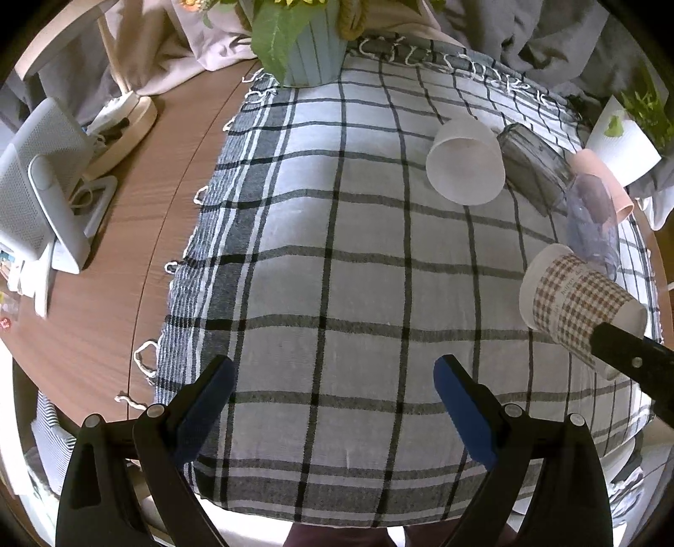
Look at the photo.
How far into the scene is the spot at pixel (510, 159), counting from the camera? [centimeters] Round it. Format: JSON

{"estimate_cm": 20}

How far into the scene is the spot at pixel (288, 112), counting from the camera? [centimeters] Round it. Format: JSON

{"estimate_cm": 26}

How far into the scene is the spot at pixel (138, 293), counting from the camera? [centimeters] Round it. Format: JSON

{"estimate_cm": 20}

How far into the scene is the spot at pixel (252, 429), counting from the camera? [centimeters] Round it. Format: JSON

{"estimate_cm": 16}

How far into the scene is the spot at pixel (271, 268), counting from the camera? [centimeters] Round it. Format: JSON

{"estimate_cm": 20}

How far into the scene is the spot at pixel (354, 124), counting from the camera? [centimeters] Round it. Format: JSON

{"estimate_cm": 25}

